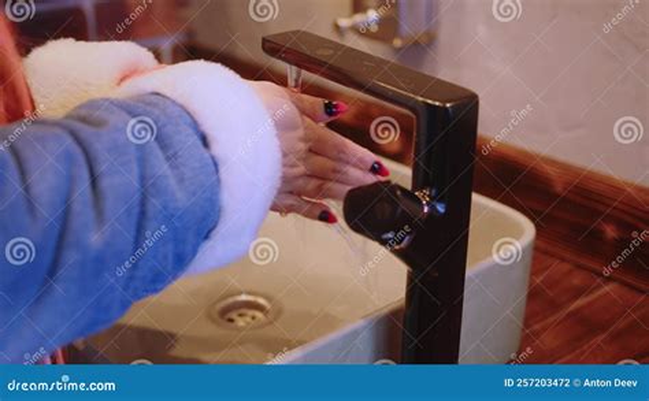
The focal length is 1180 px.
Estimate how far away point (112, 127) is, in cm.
79.0
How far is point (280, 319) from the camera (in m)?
1.146
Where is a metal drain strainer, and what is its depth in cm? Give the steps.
Pixel: (243, 311)
Opposite edges: (210, 312), (277, 309)
Size in the image = sqrt((277 - 210)**2 + (312 - 309)**2) = 67 px
Physical size ~ 6.7 cm
Distance = focal length * physical size / size in the image = 1180 * 6.7 / 67 = 118.0 cm
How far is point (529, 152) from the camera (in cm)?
117.4
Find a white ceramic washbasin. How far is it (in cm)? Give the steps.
Pixel: (326, 297)
Opposite edges: (88, 342), (527, 268)
Size in the image = sqrt((527 - 88)**2 + (342 - 268)**2) = 445 px
Physical size ~ 42.9 cm
Distance = focal length * physical size / size in the image = 1180 * 42.9 / 445 = 113.8 cm
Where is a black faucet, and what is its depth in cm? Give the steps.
Pixel: (430, 195)
Opposite edges: (370, 55), (457, 359)
Size in the image = sqrt((457 - 370)**2 + (359 - 55)**2) = 316 px
Physical size ~ 23.3 cm
Distance = focal length * physical size / size in the image = 1180 * 23.3 / 316 = 87.0 cm
